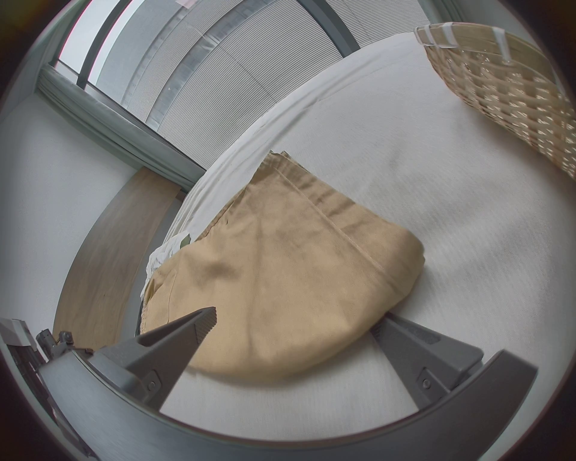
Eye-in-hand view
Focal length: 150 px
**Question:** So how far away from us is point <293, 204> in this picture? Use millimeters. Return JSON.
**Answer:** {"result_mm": 140}

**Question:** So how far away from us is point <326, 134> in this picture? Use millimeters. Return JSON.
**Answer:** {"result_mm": 188}

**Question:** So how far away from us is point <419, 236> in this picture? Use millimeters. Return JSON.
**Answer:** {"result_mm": 70}

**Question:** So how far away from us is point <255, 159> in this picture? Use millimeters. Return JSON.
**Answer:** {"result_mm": 328}

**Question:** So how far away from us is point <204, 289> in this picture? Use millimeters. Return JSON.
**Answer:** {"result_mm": 159}

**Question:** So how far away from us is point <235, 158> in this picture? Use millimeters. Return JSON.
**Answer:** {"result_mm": 491}

